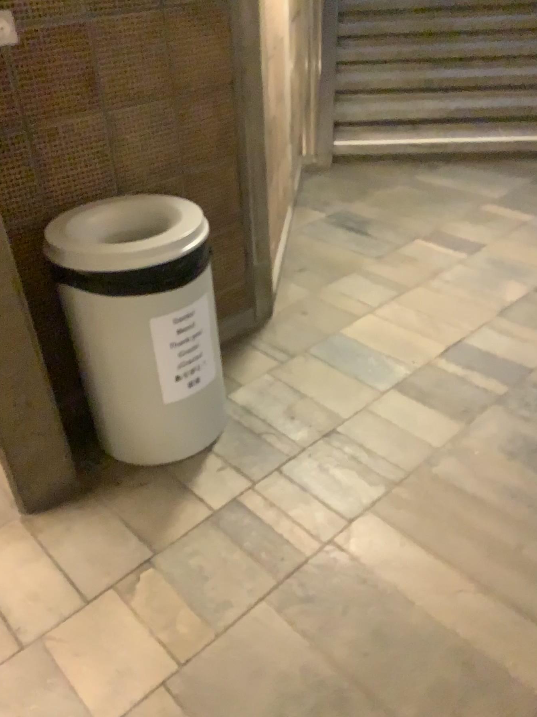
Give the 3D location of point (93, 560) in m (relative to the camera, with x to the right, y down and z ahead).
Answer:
(-0.47, 0.54, 1.70)

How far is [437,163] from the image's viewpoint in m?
4.36

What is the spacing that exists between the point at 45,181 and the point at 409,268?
1.82 metres

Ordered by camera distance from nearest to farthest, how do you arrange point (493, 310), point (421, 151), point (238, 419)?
point (238, 419) < point (493, 310) < point (421, 151)

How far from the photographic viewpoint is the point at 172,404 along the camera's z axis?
1.87 meters

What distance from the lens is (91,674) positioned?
1432 mm

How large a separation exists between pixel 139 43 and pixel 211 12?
0.99ft

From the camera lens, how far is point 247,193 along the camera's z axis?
2.39 m

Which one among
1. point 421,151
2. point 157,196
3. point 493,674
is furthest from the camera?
point 421,151

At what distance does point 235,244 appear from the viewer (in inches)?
97.2

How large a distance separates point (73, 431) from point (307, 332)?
3.50 ft

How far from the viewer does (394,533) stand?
173cm

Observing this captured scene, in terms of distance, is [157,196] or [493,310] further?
[493,310]

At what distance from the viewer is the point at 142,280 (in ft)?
5.43

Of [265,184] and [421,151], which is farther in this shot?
[421,151]

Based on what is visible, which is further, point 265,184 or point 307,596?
point 265,184

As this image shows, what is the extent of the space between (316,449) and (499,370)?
80cm

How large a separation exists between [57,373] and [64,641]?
2.62 feet

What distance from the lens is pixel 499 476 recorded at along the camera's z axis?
6.16ft

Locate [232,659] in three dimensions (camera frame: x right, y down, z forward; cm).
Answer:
(-8, 68, 144)

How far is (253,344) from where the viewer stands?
257 centimetres

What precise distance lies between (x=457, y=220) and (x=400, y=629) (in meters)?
2.59

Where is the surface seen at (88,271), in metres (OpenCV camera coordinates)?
(-0.47, -0.23, 1.63)
